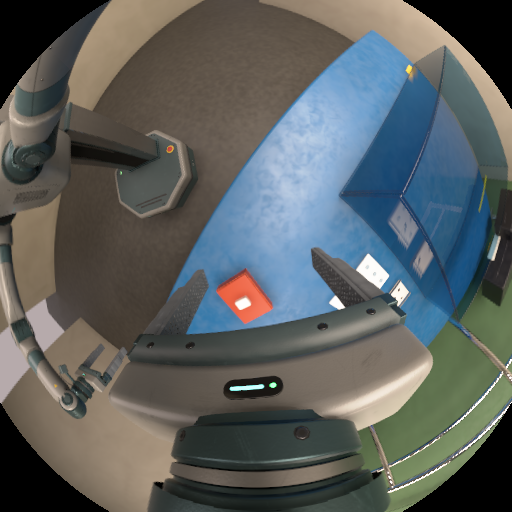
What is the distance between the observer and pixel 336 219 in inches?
19.23

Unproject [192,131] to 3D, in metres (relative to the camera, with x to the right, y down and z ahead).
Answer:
(-0.463, -0.908, 1.017)

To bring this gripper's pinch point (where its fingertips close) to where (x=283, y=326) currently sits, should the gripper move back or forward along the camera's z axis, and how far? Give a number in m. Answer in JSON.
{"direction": "back", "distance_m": 0.135}

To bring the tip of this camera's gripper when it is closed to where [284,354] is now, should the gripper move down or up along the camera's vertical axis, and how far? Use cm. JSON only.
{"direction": "down", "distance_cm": 2.2}

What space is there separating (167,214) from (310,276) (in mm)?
1137

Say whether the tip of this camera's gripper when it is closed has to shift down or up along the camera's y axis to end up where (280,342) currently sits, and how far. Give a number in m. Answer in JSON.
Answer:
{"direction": "down", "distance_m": 0.020}

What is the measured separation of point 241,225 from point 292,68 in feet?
4.912

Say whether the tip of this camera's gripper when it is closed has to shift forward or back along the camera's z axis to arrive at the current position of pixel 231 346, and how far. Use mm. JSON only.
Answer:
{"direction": "back", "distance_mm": 141}

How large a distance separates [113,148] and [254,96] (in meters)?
1.029

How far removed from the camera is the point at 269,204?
1.565ft

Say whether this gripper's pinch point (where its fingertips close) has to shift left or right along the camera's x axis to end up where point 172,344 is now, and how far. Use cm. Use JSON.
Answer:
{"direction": "left", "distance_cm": 4.2}

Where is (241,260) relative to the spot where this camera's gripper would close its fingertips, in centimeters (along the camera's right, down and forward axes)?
(-4.6, -0.1, 31.9)

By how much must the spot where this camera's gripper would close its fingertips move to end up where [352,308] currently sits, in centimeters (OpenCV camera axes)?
(4.2, 1.0, -13.7)

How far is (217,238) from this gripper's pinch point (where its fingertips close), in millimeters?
326

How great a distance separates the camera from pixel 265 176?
1.486 feet

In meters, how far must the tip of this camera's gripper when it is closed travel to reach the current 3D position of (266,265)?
0.325

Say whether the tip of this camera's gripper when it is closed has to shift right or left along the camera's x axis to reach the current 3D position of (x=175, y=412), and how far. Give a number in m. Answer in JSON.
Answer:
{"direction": "left", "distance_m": 0.028}

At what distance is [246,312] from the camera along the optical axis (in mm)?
534

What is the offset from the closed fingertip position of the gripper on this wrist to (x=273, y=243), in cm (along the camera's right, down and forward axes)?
(4.8, -5.0, 30.3)

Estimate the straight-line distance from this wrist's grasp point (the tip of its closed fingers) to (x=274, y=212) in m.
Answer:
0.311
